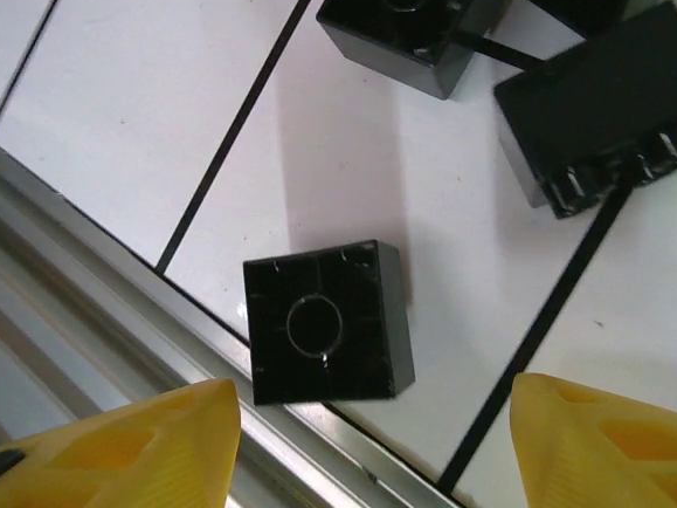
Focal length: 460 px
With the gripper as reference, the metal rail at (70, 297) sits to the left.
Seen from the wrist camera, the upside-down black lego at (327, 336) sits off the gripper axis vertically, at 1cm up.
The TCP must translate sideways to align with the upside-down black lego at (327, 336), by 1cm to the left.
